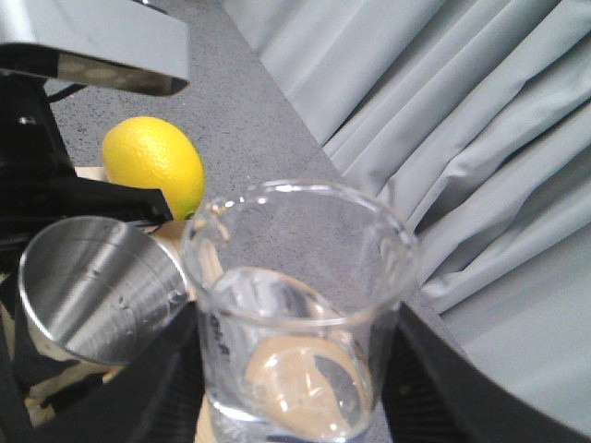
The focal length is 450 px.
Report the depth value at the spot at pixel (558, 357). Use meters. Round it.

About 0.52 m.

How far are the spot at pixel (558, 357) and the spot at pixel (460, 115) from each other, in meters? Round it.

About 0.30 m.

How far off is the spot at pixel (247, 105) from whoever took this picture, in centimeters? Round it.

About 61 cm.

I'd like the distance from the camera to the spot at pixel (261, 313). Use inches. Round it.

About 5 in.

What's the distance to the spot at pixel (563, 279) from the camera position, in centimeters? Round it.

About 53 cm.

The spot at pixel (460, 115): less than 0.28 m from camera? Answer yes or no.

No.

